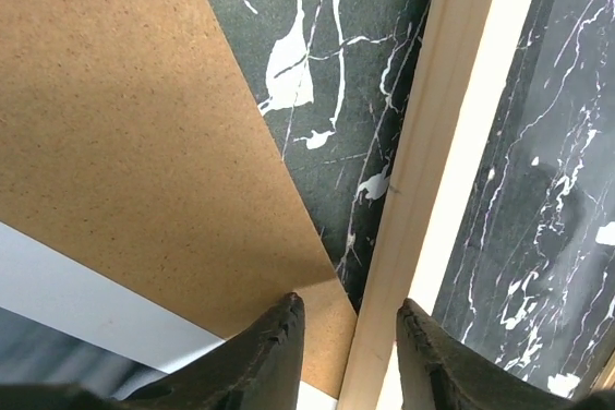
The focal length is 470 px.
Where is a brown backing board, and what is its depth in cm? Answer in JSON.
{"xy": [83, 124], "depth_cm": 9.2}
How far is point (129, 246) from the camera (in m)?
0.111
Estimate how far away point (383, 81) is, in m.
0.133
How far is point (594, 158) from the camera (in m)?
0.223
